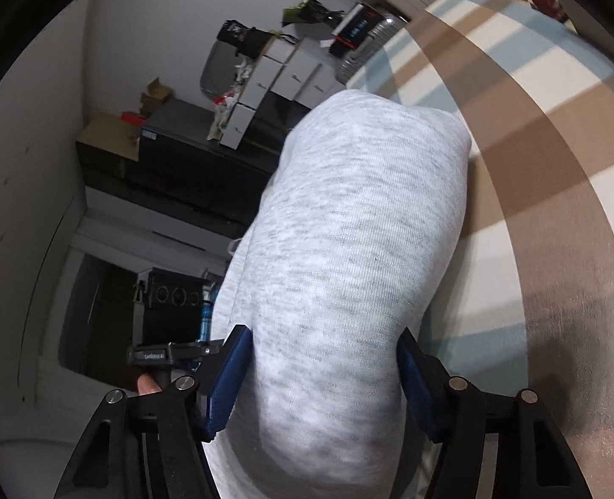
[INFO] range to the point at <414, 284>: 0.109 metres
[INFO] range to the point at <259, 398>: 0.099 metres
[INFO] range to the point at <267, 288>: 0.119 metres
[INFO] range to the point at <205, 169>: 1.915 metres
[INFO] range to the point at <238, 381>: 0.092 metres
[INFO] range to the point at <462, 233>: 0.152 metres
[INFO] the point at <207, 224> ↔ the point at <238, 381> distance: 2.752 metres
